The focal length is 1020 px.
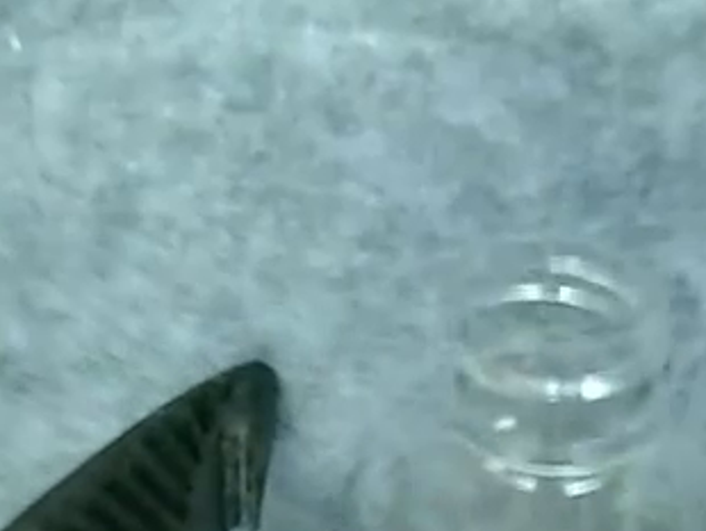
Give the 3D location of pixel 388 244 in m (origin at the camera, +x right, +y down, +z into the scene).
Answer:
(0.004, -0.002, 0.107)

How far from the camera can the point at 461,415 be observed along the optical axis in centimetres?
11.3

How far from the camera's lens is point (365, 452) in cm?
11.9

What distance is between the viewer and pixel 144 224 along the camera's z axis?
0.352 ft

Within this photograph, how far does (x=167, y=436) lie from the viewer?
0.348ft

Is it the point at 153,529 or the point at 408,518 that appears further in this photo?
the point at 408,518

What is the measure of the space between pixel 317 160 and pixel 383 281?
0.015 metres

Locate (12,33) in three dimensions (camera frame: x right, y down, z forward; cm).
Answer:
(-3.3, -2.2, 9.8)

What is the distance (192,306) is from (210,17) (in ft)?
0.106

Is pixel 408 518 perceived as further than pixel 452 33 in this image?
Yes

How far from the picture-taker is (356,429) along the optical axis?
0.388ft

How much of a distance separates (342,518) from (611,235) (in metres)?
0.046

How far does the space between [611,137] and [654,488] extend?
0.038m

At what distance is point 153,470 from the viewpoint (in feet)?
0.336

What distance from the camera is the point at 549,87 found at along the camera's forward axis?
9.7 centimetres

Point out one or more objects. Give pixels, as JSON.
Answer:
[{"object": "topless clear bottle", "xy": [559, 409]}]

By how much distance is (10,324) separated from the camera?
115mm
